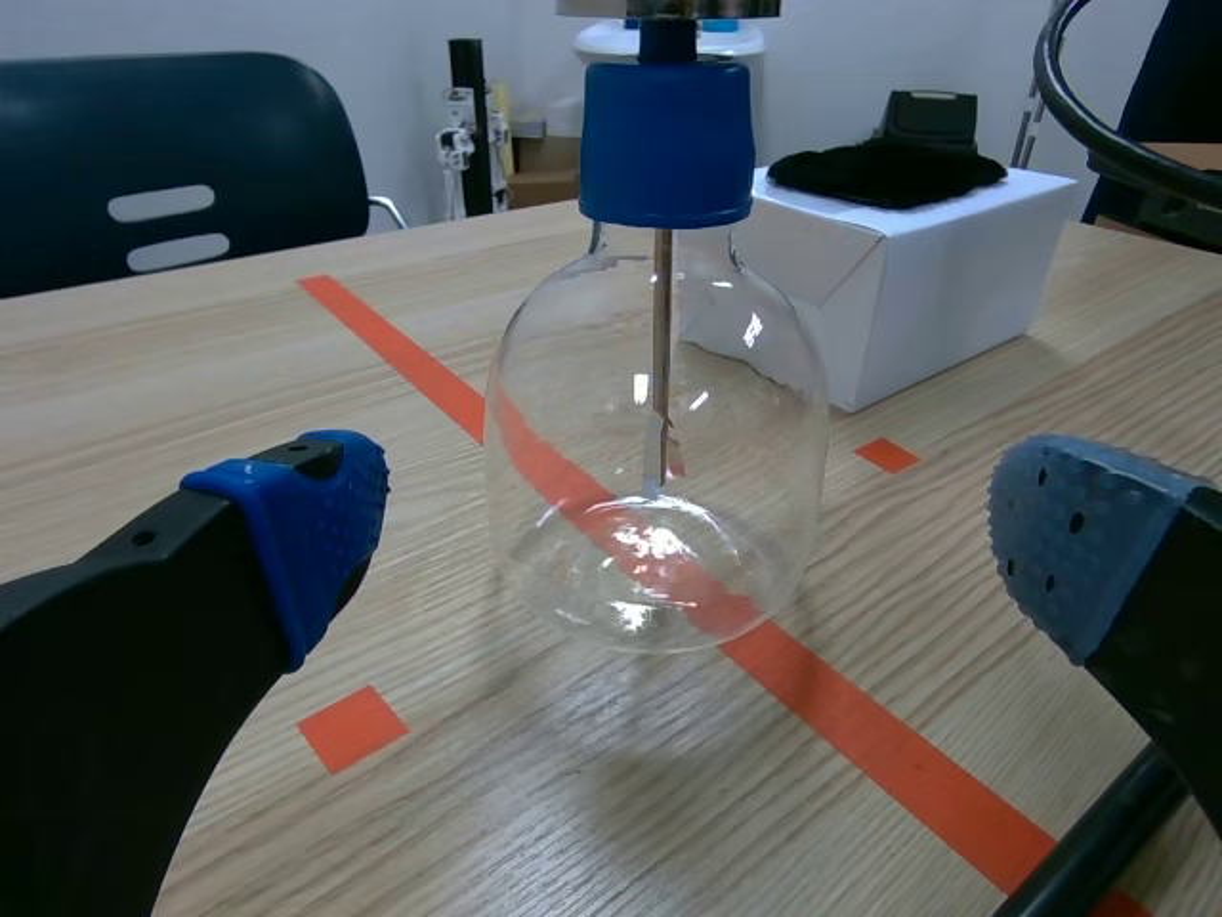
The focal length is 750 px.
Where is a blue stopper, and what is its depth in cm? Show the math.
Pixel: (669, 138)
Endpoints: (583, 146), (753, 146)
Size in pixels = 753 - 583 = 170 px
Real size ≈ 3.6 cm
Depth = focal length · real size / size in pixels = 750 · 3.6 / 170 = 15.9 cm
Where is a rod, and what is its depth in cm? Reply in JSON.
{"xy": [1072, 883], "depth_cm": 14.9}
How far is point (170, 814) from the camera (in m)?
0.075
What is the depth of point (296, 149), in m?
0.845
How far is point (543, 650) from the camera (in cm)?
20.3
